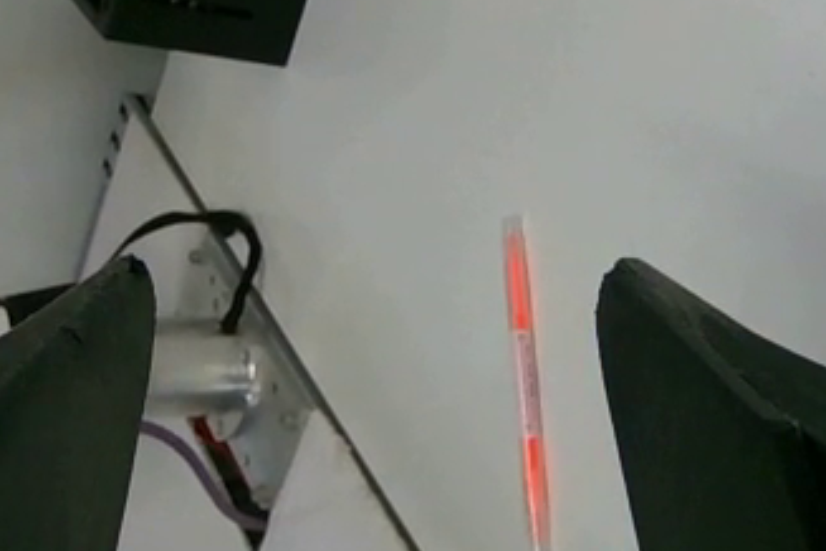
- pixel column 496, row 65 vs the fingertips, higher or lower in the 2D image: higher
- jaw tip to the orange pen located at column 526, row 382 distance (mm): 326
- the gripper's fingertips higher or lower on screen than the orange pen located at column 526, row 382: higher
